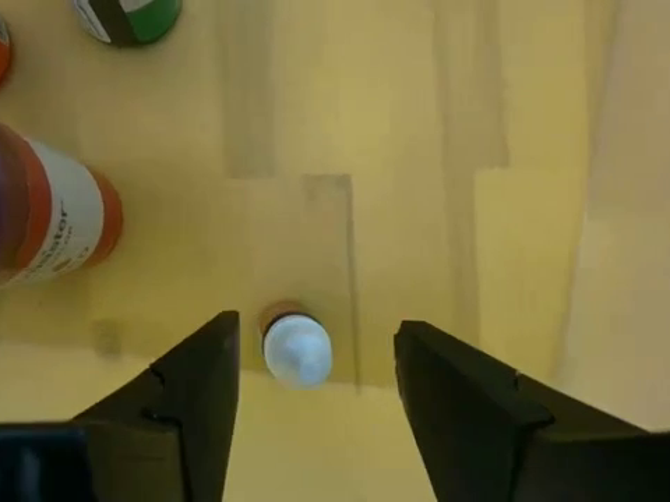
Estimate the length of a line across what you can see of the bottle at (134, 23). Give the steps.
Physical span ≈ 2.8 cm
Edges: (81, 23), (175, 23)
Span in pixels = 175 - 81 = 94 px
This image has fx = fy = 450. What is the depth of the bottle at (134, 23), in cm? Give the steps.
Distance from the camera = focal length × physical span / span in pixels = 450 × 2.8 / 94 = 13.4 cm
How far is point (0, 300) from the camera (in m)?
0.145
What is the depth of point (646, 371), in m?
0.168
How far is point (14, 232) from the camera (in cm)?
7.7
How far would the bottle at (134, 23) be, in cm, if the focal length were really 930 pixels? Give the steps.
Distance from the camera = focal length × physical span / span in pixels = 930 × 2.8 / 94 = 27.7 cm
